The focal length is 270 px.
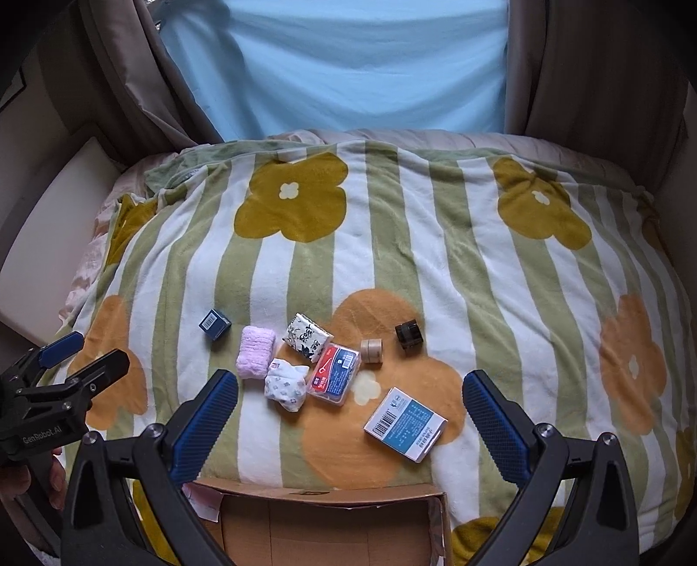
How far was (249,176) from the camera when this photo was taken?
1.820 feet

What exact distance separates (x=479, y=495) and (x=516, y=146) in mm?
775

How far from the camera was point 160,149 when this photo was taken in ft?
2.137

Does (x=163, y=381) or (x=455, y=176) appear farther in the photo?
(x=455, y=176)

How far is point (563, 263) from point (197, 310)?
0.669 meters

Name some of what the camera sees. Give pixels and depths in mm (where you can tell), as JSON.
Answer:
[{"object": "blue-white box", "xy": [405, 423], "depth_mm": 291}, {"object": "pink rolled cloth", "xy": [256, 352], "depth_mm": 369}, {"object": "dark blue box", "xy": [214, 323], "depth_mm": 392}, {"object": "tan tape roll", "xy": [371, 351], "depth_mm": 349}, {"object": "pale panel", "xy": [52, 244]}, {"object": "floral tissue pack", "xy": [307, 336], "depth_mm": 373}]

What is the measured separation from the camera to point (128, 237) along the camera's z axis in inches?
19.33

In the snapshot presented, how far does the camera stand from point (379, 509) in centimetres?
25.9

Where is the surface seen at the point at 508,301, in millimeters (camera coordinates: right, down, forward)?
(256, 11, 361)

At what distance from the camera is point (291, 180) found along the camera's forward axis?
0.534 m

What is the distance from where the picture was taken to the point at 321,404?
1.116ft

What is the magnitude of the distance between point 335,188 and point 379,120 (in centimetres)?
48.0

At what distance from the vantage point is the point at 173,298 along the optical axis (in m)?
0.423

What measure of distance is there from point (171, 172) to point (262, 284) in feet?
1.725

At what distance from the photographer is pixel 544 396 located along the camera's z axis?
284 mm

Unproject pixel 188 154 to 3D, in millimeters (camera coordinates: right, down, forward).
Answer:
(-461, -416, 610)

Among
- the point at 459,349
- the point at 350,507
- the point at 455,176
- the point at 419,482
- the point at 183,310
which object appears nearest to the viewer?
the point at 350,507

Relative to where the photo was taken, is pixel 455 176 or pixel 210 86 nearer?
pixel 455 176
